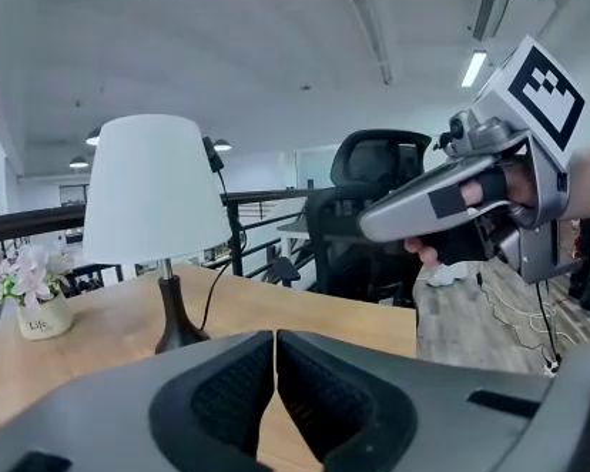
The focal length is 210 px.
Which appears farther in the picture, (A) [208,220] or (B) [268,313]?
(B) [268,313]

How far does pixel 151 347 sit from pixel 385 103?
19.152 feet

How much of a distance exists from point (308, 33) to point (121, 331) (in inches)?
174.87

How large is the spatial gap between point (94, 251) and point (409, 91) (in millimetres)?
5991

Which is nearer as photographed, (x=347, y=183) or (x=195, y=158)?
(x=195, y=158)

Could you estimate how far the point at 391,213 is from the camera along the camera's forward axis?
152mm

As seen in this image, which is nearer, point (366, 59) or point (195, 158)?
point (195, 158)

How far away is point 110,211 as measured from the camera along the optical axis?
19.3cm

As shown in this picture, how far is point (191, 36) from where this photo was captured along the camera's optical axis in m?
2.470

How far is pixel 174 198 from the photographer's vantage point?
0.229m

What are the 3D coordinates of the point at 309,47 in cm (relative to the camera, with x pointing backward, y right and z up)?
(-323.2, 35.2, 348.9)

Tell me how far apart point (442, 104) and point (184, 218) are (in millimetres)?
5990

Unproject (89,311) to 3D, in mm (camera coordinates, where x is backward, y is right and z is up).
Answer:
(-404, -528, -205)

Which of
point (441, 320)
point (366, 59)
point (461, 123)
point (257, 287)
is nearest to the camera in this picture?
point (461, 123)

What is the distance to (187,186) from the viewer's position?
0.245 meters

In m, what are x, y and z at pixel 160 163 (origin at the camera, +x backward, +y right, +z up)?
(-0.219, -0.159, 0.086)

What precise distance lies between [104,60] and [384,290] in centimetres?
498.4

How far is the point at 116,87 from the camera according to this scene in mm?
3006

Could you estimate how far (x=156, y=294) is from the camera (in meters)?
0.540

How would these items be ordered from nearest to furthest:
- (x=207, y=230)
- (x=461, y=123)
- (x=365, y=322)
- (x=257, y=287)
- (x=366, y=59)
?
(x=461, y=123)
(x=207, y=230)
(x=365, y=322)
(x=257, y=287)
(x=366, y=59)

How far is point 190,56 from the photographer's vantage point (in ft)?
9.669

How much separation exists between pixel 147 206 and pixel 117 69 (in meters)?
4.882

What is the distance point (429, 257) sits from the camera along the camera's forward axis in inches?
6.97
